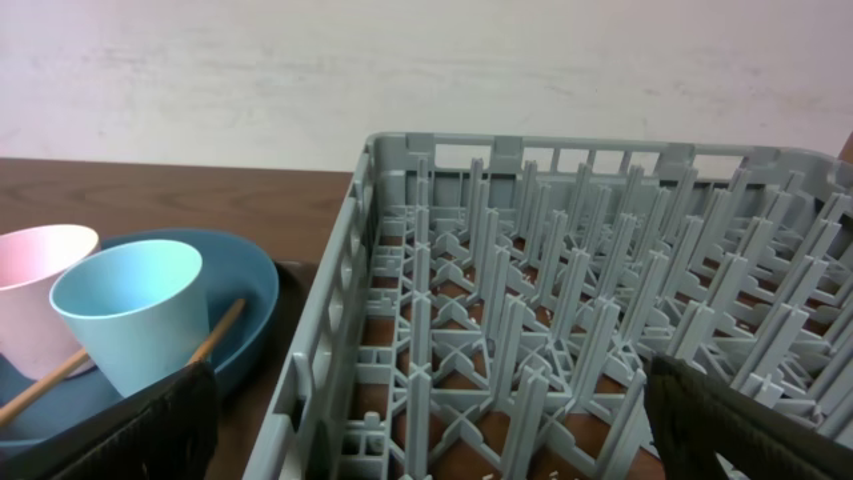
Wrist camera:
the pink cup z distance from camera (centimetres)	29
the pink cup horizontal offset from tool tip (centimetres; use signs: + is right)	-26
